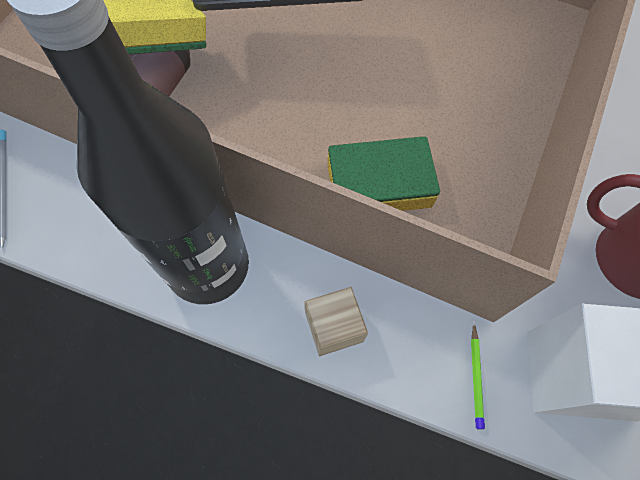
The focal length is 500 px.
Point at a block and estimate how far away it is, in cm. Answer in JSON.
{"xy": [335, 321], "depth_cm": 39.9}
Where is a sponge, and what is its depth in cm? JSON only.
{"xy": [387, 171], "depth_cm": 45.8}
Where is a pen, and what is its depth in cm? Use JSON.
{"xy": [3, 188], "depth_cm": 47.5}
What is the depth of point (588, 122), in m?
0.390
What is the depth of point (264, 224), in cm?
47.3
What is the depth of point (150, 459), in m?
1.059
